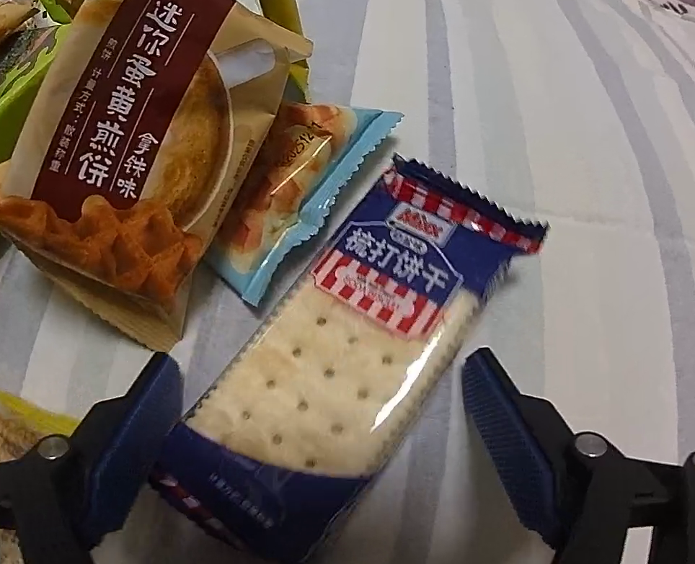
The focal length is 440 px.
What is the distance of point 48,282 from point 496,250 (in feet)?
0.486

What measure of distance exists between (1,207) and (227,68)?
0.220 feet

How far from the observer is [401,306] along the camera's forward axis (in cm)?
11.4

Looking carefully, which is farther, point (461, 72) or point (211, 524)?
point (461, 72)

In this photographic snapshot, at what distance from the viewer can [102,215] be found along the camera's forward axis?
9.6 centimetres

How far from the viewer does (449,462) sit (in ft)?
0.370

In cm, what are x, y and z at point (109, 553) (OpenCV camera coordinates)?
(-6.5, 8.0, 9.6)

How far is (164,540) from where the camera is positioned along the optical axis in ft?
0.327

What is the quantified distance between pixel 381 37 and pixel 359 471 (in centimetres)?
19.0

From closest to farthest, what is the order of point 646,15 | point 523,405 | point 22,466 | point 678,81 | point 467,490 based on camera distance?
point 22,466 < point 523,405 < point 467,490 < point 678,81 < point 646,15

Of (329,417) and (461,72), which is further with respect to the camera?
(461,72)

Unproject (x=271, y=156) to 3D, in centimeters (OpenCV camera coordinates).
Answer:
(-2.4, -3.9, 13.3)

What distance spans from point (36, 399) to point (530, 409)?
14.1 cm

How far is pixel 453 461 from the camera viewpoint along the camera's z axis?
0.113m

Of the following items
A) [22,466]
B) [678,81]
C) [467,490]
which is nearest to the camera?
[22,466]

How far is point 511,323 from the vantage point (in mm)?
131

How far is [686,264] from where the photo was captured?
0.467 feet

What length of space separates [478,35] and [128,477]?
0.785 feet

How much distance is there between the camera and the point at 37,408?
10.9cm

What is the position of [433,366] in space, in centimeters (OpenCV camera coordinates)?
(2.2, 2.1, 11.0)

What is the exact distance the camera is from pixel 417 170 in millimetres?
132

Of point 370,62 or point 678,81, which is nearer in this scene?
point 370,62

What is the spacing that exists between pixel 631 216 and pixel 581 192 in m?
0.025
